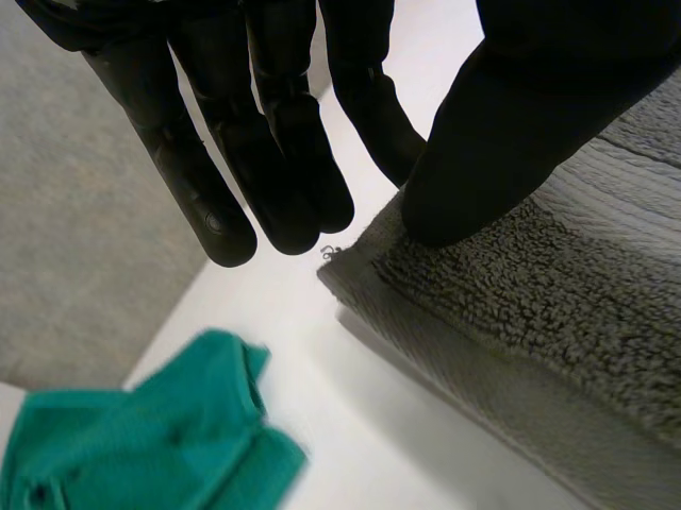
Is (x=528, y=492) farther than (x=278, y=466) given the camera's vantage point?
No

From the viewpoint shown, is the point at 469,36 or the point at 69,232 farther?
the point at 69,232

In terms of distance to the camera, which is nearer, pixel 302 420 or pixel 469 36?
pixel 302 420

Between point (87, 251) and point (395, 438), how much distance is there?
0.53 meters

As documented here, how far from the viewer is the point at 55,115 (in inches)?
21.17

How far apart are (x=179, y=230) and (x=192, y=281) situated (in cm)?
8.4

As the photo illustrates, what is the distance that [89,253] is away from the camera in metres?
0.59

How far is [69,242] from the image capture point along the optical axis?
0.57m

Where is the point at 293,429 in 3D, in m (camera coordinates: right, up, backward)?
(-0.034, -0.122, -0.295)

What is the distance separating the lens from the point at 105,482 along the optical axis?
0.30 m

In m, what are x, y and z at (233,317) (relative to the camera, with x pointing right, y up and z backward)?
(-0.123, -0.067, -0.476)

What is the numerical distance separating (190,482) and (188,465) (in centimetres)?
1.2

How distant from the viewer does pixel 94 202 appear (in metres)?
0.58

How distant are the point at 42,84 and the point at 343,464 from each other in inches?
22.96

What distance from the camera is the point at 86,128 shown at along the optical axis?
21.92 inches

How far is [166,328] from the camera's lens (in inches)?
25.04

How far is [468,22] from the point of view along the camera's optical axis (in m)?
0.45
